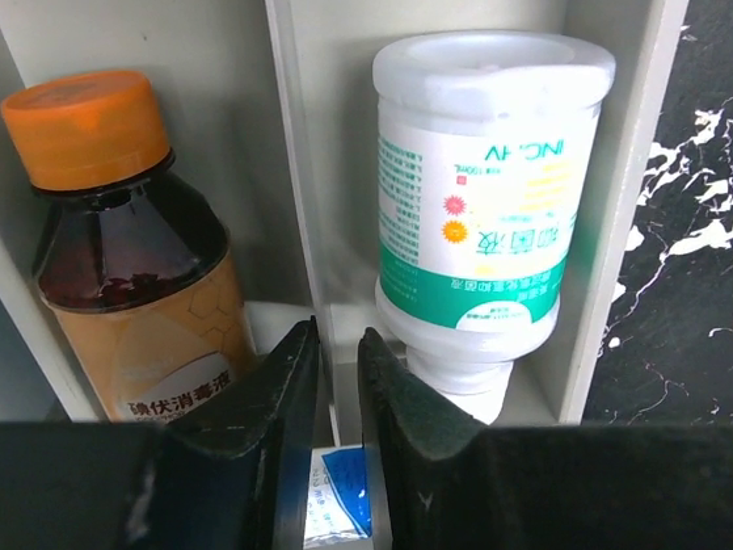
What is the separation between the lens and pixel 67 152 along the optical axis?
3.69 inches

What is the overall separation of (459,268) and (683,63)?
0.08 metres

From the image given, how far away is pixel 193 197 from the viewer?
0.376 ft

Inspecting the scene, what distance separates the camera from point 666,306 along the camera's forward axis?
177 mm

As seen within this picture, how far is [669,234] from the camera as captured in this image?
0.16 metres

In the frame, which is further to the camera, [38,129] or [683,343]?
[683,343]

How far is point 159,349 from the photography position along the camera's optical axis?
0.365 feet

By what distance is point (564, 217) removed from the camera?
4.14 inches

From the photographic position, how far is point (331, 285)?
159 mm

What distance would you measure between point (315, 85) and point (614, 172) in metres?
0.07

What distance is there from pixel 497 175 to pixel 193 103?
77 mm

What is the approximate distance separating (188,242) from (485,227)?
0.06m

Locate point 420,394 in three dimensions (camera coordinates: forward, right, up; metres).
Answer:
(0.093, 0.010, -0.021)

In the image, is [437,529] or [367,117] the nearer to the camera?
[437,529]

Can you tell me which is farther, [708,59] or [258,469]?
[708,59]

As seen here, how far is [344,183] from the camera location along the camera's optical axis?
141 millimetres

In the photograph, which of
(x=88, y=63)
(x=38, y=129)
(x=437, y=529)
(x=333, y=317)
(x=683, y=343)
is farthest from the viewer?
(x=683, y=343)

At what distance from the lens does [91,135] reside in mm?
93

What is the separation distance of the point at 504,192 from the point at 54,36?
0.347 ft

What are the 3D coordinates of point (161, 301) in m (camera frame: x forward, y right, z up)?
(0.106, -0.043, -0.006)

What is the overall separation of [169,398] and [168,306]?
1.01 inches

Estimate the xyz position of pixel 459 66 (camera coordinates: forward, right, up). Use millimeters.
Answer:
(92, 17, 37)

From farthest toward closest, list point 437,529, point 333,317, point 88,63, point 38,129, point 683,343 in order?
point 683,343, point 333,317, point 88,63, point 38,129, point 437,529
